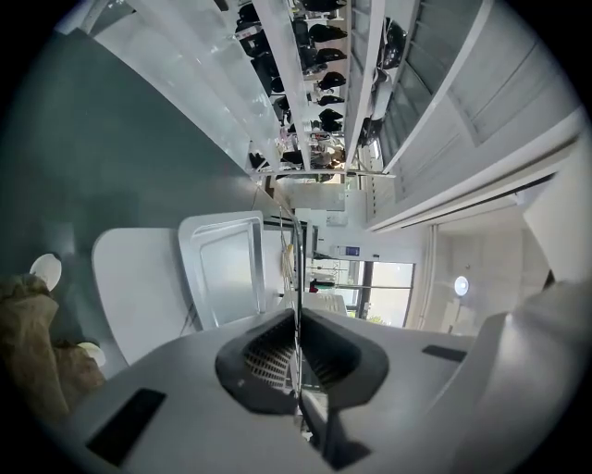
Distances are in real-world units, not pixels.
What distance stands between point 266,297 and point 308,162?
4.479 ft

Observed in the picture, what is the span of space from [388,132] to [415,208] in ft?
4.750

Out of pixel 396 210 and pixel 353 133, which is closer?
pixel 353 133

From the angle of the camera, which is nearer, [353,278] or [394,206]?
[394,206]

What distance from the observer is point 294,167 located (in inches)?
79.06

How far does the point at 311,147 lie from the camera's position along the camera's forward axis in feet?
4.468

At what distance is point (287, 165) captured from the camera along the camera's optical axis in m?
2.017

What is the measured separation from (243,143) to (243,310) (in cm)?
214.4

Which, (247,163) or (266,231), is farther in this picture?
(247,163)

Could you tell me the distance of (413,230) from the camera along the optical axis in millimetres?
3887

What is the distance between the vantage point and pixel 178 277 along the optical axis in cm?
13.9

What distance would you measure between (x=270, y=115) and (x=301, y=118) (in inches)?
29.66

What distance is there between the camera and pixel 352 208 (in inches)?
169.74

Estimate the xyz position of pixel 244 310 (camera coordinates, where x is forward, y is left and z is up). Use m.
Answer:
(0.299, 0.116, -0.165)

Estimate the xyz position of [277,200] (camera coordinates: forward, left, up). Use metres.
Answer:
(3.140, 0.372, 0.922)

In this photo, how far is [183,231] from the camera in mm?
131

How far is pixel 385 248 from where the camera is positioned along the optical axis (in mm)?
4118
